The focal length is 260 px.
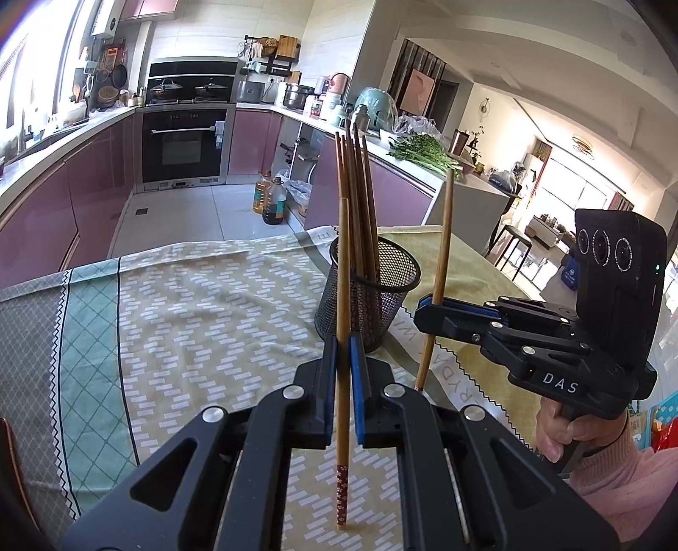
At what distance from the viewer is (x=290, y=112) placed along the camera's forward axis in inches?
62.88

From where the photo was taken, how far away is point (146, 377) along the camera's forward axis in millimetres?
172

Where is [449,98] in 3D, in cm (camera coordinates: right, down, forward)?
(189.1, -304.8, 350.7)

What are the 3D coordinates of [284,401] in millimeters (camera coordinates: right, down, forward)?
(-17, 40, 73)

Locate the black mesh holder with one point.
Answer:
(373, 297)

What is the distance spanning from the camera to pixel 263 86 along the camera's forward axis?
73.41 inches

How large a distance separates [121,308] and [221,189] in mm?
2225

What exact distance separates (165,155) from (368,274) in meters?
2.32

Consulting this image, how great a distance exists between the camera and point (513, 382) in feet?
0.33

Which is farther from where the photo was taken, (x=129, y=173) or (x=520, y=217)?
(x=520, y=217)

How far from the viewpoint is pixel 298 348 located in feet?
0.83

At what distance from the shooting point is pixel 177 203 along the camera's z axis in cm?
175.4

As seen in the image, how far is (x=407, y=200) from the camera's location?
891 mm

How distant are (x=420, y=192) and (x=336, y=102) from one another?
120.3cm

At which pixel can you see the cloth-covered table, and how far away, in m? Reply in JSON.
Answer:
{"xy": [178, 322], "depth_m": 0.229}

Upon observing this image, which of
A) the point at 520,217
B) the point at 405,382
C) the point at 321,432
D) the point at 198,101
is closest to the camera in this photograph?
the point at 321,432

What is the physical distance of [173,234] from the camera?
1451mm

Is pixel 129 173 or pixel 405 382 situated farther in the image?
pixel 129 173

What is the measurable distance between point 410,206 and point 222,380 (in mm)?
836
